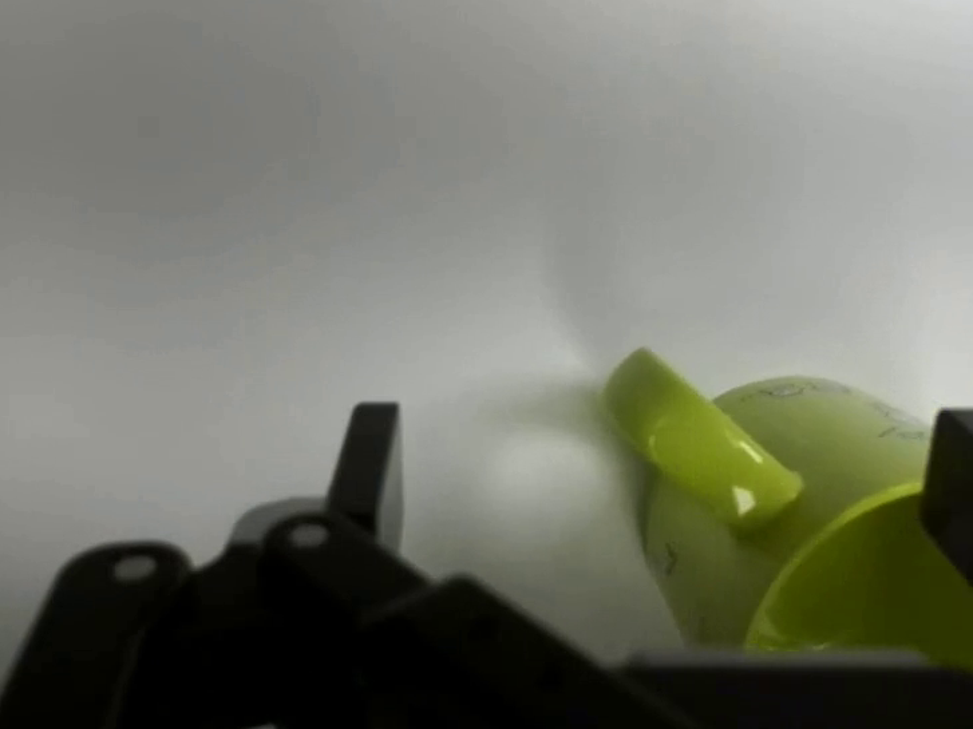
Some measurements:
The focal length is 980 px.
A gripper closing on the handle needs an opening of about 0.7 inches.
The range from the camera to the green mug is 8.9 inches.
